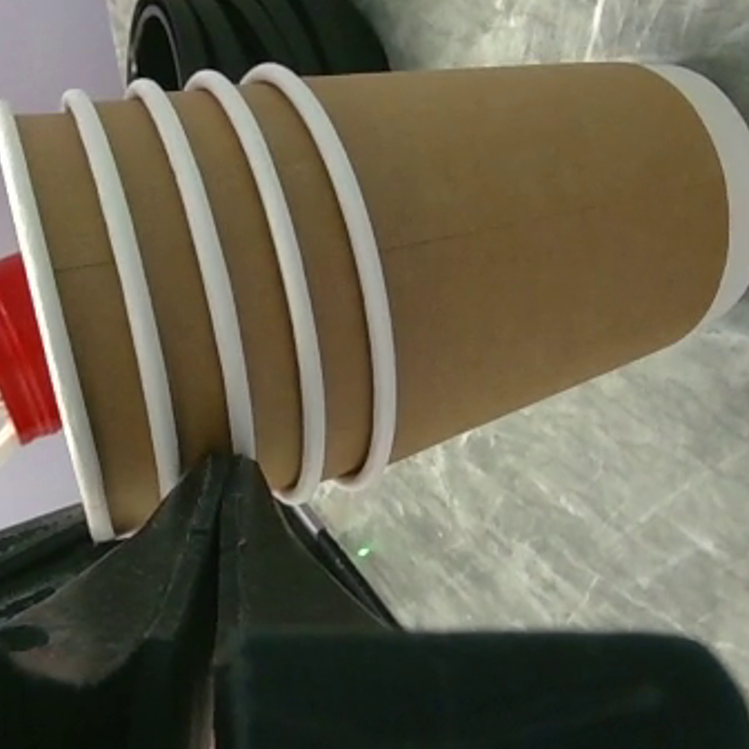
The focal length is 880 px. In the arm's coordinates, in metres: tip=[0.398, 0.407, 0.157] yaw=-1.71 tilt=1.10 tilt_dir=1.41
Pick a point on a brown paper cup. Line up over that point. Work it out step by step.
Brown paper cup: at (567, 212)
Going straight down, the gripper lands at: (465, 377)
Gap right in the image: about -0.010 m (measured in the arm's xy plane; from this camera angle, the point appears right of the landing spot)
Gap up in the image: about 0.023 m
Image right, in the arm's axes = (cos(yaw), sin(yaw)) = (cos(-1.71), sin(-1.71)) = (-0.139, -0.990)
Image up, in the arm's axes = (-sin(yaw), cos(yaw)) = (0.990, -0.139)
Move = gap right * image right + gap up * image up = -0.010 * (-0.139, -0.990) + 0.023 * (0.990, -0.139) = (0.024, 0.007) m
Target = tip + move = (0.398, 0.407) + (0.024, 0.007) = (0.422, 0.414) m
Length of the move = sqrt(0.024^2 + 0.007^2) = 0.025 m
Lined up before the move (within 0.02 m)? 0.025 >= 0.02, so no
